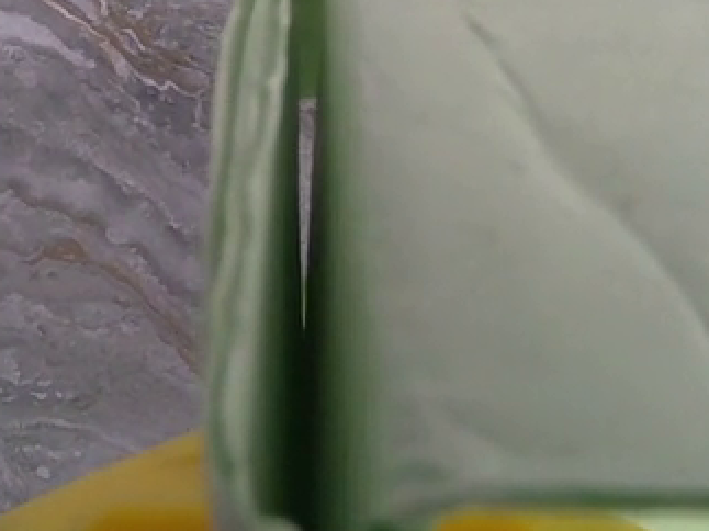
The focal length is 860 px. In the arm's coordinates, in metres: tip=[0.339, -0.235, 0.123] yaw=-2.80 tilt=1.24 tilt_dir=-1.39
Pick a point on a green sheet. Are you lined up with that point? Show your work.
Green sheet: at (646, 231)
Going straight down, the gripper lands at: (306, 463)
Gap right in the picture ≈ 0.002 m
Gap up in the picture ≈ -0.003 m
Picture right, in the arm's axes = (cos(yaw), sin(yaw)) = (cos(-2.80), sin(-2.80)) = (-0.942, -0.335)
Picture up, in the arm's axes = (-sin(yaw), cos(yaw)) = (0.335, -0.942)
Move = gap right × picture right + gap up × picture up = 0.002 × (-0.942, -0.335) + (-0.003) × (0.335, -0.942) = (-0.003, 0.002) m
New position = tip + move = (0.339, -0.235) + (-0.003, 0.002) = (0.336, -0.233) m
Length of the move = √((-0.003)² + 0.002²) = 0.004 m
Lined up (within 0.02 m)? 0.004 < 0.02, so yes
